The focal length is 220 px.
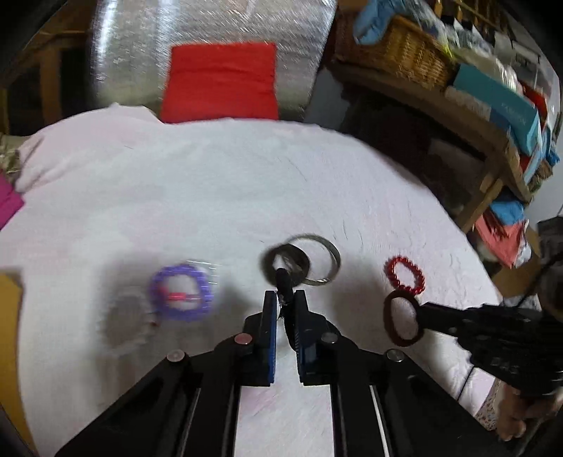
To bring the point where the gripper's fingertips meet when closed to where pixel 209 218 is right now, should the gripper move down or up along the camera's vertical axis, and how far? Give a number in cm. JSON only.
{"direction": "up", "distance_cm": 6.2}

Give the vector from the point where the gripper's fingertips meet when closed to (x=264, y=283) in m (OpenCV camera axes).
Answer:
(-0.015, 0.004, 0.066)

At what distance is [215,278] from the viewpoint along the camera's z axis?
190mm

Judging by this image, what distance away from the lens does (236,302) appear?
179 mm

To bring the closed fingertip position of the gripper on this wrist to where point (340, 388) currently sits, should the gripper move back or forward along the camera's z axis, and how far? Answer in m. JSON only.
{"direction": "back", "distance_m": 0.077}

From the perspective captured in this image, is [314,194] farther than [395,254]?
Yes

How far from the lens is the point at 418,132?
67.1 centimetres

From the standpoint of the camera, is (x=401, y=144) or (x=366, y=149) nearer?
(x=366, y=149)

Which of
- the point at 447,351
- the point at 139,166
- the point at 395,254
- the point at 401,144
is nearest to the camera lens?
the point at 447,351

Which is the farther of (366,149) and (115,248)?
(366,149)

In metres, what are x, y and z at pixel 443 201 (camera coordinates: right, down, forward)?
(0.617, -0.152, 0.640)

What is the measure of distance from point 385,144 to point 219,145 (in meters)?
0.807

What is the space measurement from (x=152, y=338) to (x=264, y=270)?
121 millimetres

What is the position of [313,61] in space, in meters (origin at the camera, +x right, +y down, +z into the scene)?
(0.138, -0.767, 0.678)

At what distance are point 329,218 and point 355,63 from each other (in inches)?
25.47

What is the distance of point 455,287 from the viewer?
0.808 ft

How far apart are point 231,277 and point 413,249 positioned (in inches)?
10.32

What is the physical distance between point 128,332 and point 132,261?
75 millimetres

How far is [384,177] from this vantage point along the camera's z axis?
42.6 centimetres

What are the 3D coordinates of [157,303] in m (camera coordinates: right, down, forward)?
(-0.107, 0.054, 0.160)

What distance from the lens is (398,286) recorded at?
0.223 meters

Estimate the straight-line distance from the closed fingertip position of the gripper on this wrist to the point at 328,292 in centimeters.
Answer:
8.7

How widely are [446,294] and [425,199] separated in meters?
0.274

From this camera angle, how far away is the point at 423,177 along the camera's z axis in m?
0.707

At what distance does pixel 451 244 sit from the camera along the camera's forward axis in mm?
322

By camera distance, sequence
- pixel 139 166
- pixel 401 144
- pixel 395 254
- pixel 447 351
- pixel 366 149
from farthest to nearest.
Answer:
pixel 401 144, pixel 366 149, pixel 139 166, pixel 395 254, pixel 447 351

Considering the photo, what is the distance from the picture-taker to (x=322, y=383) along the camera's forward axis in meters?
0.068
